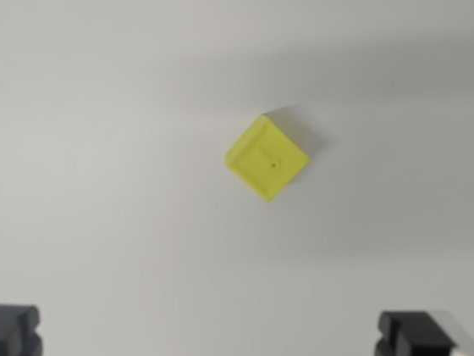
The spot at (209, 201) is 0 centimetres above the table.
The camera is 42 centimetres above the table.
